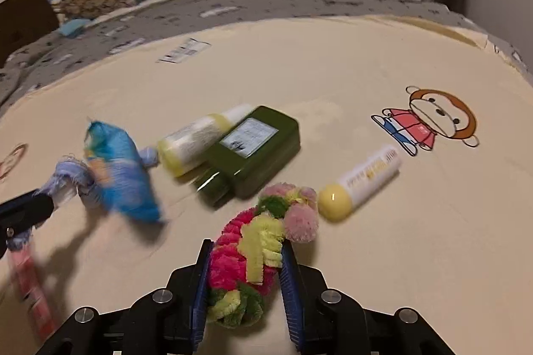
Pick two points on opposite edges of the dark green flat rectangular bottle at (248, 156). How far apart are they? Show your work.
Actual size ≈ 8.2 cm
Edge pixels: (201, 197), (293, 118)
Size in the image = √((293 - 201)² + (197 - 118)²) = 121 px
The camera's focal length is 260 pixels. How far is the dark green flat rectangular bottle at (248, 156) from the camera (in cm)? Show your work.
Distance = focal length × actual size / size in the image = 260 × 8.2 / 121 = 17.6 cm
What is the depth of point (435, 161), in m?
0.157
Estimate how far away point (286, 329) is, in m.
0.113
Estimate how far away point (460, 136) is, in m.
0.166
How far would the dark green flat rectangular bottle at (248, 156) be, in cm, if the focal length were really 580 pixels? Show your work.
Distance = focal length × actual size / size in the image = 580 × 8.2 / 121 = 39.3 cm
